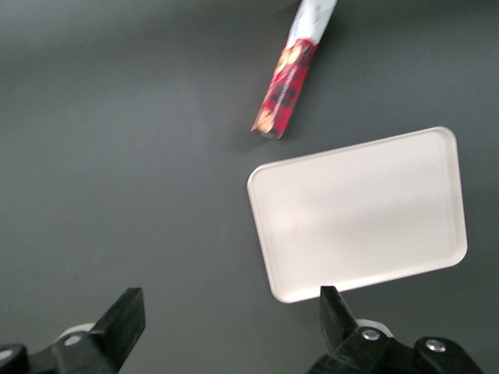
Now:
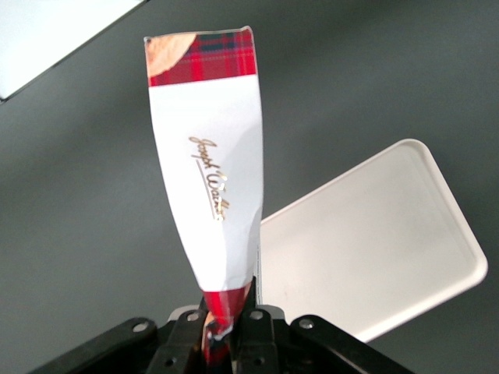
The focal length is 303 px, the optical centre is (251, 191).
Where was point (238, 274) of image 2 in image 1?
moved
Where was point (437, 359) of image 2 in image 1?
[399, 318]
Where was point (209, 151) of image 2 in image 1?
out of view
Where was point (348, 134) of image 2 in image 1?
[395, 108]
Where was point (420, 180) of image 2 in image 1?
[438, 166]
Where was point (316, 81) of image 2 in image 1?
[386, 55]
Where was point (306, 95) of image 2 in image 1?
[373, 63]
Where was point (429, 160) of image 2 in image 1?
[451, 151]
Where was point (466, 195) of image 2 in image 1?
[469, 190]
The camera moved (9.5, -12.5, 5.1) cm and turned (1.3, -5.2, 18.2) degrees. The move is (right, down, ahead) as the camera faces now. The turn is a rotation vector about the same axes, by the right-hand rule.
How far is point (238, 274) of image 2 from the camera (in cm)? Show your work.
Match in image 1: it moved, so can't triangulate
Estimated depth: about 10.5 cm
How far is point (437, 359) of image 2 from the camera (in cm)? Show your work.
Match in image 1: (399, 318)
Lens distortion: small
With the camera's turn undone = (399, 318) rotated by (-1.3, 5.2, -18.2) degrees = (472, 273)
Parallax in y = 273 - 359 = -86 px
Pixels from centre = 273 - 191 = 82 px
Depth = (focal length * move down - pixels from centre * move ahead) / parallax = (303 * (-12.5) - 82 * 5.1) / (-86) = (-3787.5 - 418.2) / (-86) = -4205.7 / (-86) = 48.9 cm
